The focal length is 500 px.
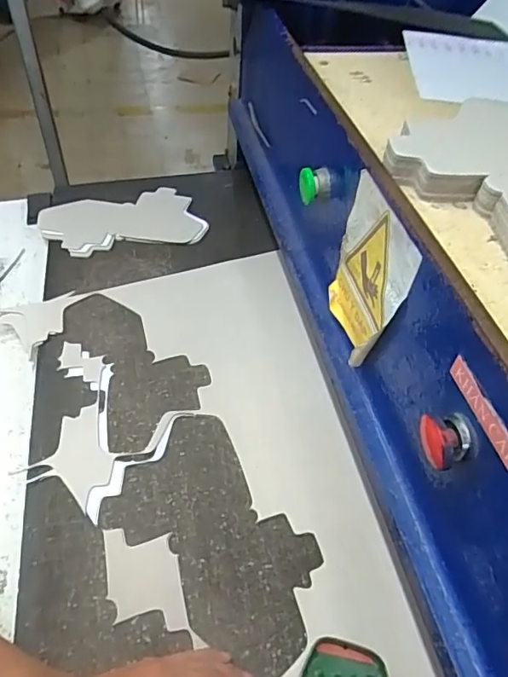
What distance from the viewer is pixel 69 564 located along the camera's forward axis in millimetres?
531

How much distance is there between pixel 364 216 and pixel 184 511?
1.227ft

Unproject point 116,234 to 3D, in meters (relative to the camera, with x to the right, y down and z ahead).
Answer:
(-0.248, -0.187, 0.899)

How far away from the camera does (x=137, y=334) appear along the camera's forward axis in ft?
2.436

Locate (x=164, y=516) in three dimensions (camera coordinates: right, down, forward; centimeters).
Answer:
(-10.2, 20.1, 56.5)

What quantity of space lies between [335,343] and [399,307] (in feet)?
0.493

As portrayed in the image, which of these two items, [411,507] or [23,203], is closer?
[411,507]

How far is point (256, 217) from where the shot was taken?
0.946 m

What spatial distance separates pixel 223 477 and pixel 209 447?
44mm

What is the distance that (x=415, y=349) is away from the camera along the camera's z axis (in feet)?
1.345

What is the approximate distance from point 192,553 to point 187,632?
7.4 cm

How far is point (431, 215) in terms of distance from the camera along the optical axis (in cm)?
41.1

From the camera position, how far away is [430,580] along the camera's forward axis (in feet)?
1.321

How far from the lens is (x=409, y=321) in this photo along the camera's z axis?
41.1cm

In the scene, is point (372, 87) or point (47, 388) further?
point (47, 388)

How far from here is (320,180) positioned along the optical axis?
54.7cm

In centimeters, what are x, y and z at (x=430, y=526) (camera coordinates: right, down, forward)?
(14.9, 15.9, 42.3)

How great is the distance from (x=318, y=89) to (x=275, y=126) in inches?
9.58

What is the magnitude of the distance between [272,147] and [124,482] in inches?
20.89

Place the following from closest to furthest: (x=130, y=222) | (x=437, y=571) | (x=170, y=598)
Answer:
(x=437, y=571)
(x=170, y=598)
(x=130, y=222)

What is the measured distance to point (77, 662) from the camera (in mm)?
474

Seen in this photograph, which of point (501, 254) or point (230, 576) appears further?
point (230, 576)

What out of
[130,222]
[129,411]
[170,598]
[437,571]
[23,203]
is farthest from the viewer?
[23,203]
